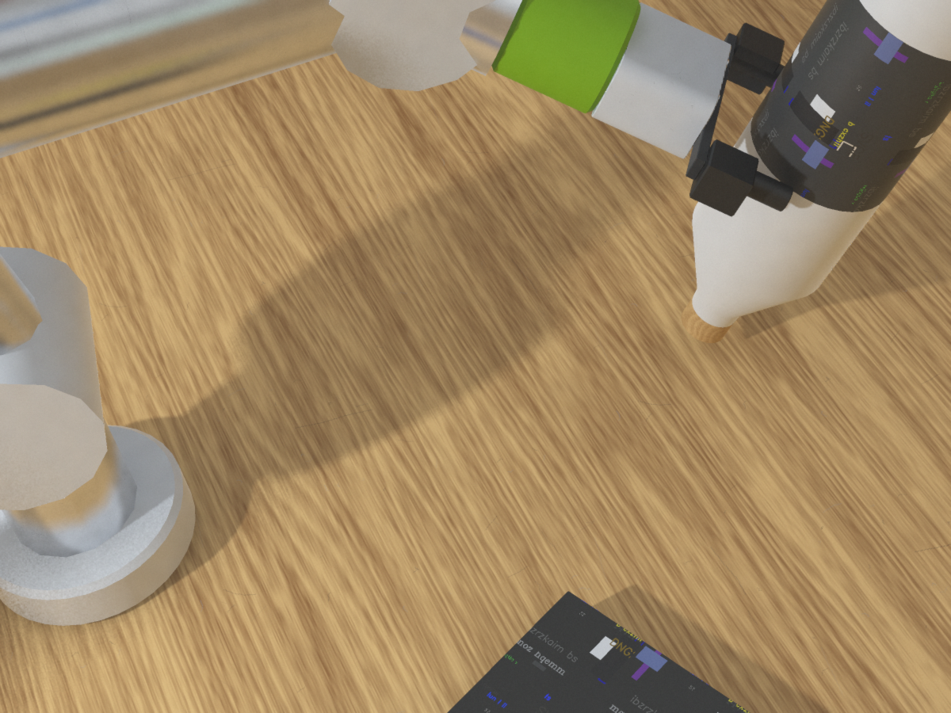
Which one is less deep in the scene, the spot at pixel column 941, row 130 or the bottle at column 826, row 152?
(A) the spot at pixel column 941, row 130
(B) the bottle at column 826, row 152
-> B
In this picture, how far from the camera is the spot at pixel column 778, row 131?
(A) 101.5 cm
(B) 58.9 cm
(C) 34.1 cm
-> A
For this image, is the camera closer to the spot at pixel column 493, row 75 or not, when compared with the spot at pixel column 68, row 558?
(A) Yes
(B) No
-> B
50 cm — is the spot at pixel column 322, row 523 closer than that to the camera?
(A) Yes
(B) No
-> B
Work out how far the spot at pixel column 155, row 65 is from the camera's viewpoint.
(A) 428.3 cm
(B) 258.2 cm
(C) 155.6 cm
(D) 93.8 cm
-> D
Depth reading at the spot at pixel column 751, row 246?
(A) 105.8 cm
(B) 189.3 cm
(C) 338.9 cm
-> A
